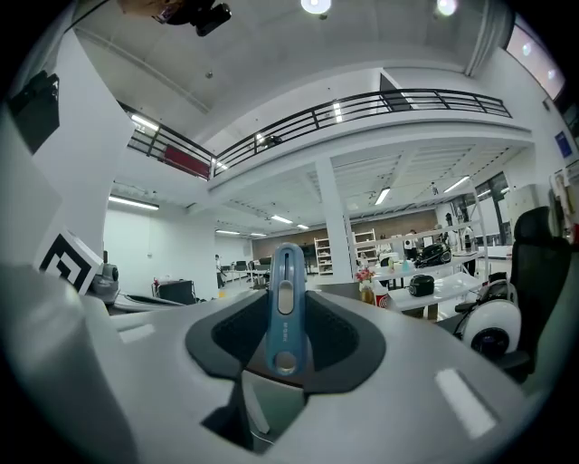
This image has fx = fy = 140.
- point x=261, y=165 camera depth: 2.0 meters.
- point x=225, y=256 observed depth: 5.2 meters.
- point x=395, y=297 distance to camera: 1.5 meters.
- range to point x=246, y=255: 5.8 meters.
